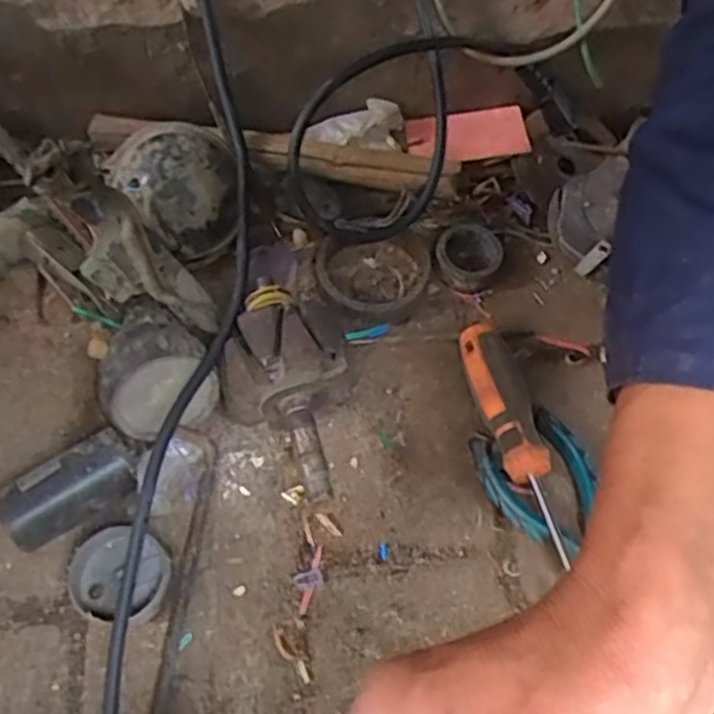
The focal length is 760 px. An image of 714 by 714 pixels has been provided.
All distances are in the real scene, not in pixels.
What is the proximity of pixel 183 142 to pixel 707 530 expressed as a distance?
373mm

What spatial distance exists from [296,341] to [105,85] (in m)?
0.258

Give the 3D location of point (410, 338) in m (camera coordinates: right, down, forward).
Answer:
(0.036, -0.013, 0.518)

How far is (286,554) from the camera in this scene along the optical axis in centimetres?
45.1

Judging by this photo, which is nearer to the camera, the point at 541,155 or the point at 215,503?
the point at 215,503

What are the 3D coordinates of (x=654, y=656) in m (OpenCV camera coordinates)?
(0.077, 0.078, 0.196)

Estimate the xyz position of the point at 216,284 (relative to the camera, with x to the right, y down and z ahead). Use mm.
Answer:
(-101, -53, 544)

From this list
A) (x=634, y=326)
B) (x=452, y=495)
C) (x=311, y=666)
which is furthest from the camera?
(x=452, y=495)

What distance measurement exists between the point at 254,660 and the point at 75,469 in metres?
0.148

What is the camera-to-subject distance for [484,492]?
1.542 feet

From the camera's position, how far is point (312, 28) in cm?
50.2

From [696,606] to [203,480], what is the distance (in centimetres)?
32.2

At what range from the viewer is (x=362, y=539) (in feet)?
1.498

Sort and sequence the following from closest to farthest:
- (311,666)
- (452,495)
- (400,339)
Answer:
1. (311,666)
2. (452,495)
3. (400,339)

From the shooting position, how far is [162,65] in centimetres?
52.5

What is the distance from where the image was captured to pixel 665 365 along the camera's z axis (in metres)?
0.228

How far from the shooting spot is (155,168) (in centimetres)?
46.0

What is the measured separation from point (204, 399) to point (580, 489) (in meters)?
0.240

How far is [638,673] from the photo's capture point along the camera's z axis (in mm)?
195

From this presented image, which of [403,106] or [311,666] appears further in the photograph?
[403,106]

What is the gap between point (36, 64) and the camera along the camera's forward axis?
510 millimetres

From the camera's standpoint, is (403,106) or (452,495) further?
(403,106)

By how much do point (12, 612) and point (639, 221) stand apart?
0.393m
